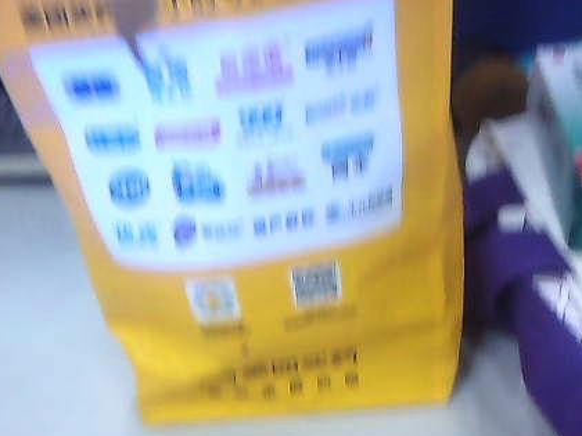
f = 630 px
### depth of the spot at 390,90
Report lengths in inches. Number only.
8.3

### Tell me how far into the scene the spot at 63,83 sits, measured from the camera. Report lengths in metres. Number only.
0.205

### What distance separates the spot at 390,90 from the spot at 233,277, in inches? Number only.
3.5

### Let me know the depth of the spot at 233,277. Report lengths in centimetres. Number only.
23.8

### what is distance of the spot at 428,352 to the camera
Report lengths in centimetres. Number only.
28.7

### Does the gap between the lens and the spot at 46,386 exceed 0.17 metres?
Yep

